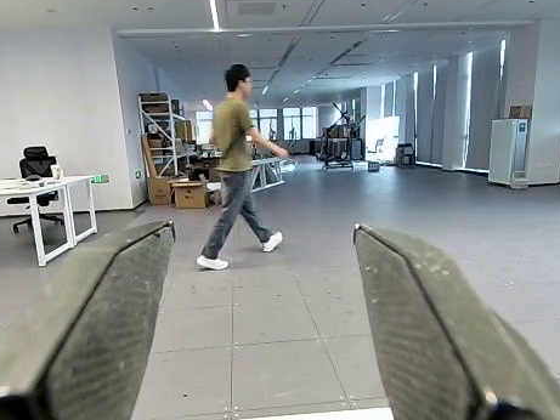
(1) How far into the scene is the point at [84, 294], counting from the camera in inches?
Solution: 2.4 inches
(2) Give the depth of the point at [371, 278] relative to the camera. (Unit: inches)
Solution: 3.4 inches
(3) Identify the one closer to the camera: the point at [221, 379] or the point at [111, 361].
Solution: the point at [111, 361]
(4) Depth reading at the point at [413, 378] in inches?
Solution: 2.6 inches
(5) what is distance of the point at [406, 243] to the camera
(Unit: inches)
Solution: 3.0 inches
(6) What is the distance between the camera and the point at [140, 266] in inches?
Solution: 3.1 inches
